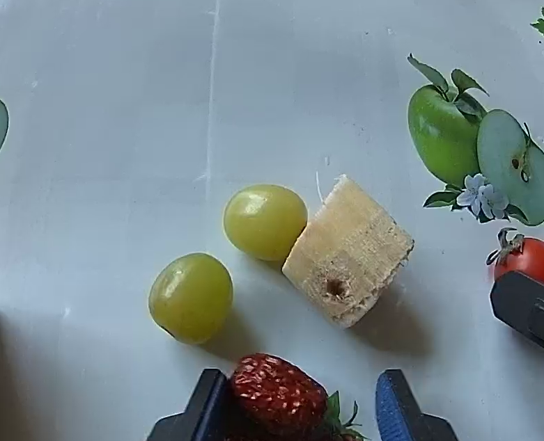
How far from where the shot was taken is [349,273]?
11.5cm

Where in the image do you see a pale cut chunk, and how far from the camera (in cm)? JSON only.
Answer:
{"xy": [349, 263], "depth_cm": 11.5}

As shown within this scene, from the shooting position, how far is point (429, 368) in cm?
13.6

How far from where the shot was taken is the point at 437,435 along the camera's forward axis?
79mm

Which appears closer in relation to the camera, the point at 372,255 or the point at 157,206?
the point at 372,255

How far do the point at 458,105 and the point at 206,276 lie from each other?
14.3 cm

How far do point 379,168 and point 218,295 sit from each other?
0.274 feet

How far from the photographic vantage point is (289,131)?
161 mm

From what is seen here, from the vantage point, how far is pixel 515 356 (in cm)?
14.3

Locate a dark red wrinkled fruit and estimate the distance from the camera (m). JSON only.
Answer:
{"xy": [278, 396], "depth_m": 0.111}

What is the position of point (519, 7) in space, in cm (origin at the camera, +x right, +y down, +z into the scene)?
(17.2, -16.0, 24.4)

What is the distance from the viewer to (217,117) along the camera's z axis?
0.16m

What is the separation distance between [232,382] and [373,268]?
0.05 meters

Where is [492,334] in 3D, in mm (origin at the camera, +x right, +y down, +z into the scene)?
(85, 43, 146)

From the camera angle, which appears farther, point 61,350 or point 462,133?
point 462,133

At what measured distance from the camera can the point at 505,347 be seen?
14.4 centimetres

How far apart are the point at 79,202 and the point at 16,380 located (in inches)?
2.47

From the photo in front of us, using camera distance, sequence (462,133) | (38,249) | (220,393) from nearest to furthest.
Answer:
(220,393), (38,249), (462,133)

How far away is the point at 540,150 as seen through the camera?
0.19m
